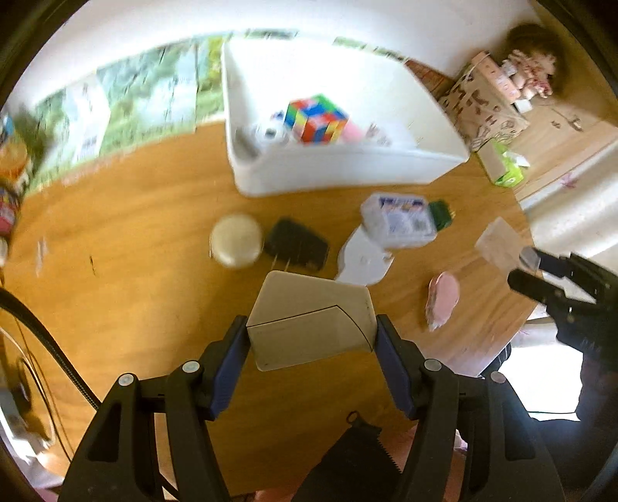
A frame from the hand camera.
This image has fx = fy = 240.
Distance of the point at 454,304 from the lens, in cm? About 26.5 centimetres.
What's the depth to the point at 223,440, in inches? About 6.9 inches.
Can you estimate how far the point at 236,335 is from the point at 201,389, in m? About 0.030 metres.
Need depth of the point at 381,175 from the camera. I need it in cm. About 27.2 centimetres.
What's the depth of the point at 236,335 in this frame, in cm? About 9.1 centimetres.
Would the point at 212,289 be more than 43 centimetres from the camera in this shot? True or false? False.
